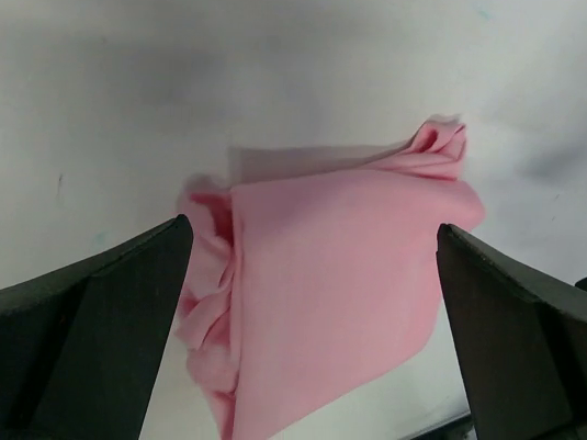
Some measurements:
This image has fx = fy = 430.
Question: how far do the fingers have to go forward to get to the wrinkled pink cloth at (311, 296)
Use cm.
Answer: 3.1 cm.

